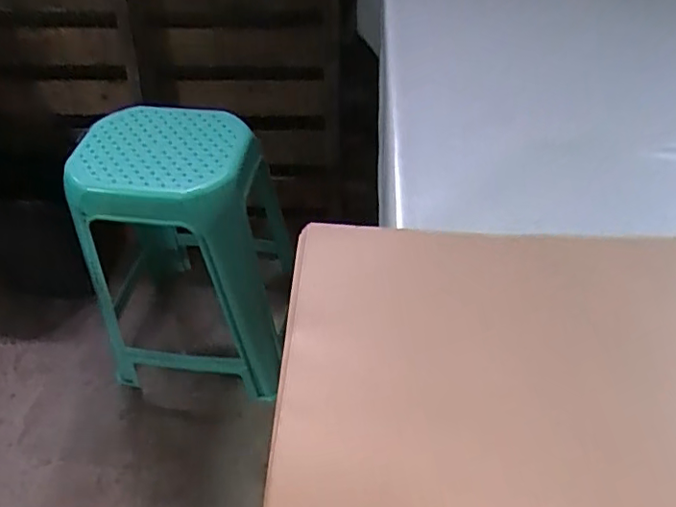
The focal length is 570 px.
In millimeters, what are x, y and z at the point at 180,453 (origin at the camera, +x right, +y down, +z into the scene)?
(-334, 423, 1195)

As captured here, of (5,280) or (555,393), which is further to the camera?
(5,280)

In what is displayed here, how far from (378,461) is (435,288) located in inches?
5.99

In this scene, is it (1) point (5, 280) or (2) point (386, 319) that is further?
(1) point (5, 280)

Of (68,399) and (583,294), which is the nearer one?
(583,294)

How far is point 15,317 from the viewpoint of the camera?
4.548 feet

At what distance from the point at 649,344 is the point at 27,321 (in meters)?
1.388

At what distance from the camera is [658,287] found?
1.522ft

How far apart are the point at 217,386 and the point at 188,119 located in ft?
1.916

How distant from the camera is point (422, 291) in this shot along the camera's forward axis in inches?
19.02

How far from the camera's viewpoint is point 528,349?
1.428ft

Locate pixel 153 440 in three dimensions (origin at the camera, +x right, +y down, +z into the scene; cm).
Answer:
(-39.7, 40.1, 121.5)

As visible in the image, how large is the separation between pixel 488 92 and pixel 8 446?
123.4 centimetres

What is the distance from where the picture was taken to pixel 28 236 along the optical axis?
1291 millimetres

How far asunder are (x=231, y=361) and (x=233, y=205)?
16.88 inches

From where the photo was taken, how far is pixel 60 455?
3.952 feet

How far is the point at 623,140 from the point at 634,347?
29.5 cm

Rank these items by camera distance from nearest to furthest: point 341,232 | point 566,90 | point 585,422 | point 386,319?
point 585,422, point 386,319, point 341,232, point 566,90

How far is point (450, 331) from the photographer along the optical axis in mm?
455

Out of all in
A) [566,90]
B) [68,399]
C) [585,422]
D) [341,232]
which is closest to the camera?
[585,422]

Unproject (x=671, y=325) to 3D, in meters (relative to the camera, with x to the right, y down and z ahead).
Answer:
(0.263, 0.056, 0.446)

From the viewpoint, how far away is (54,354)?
1354 millimetres
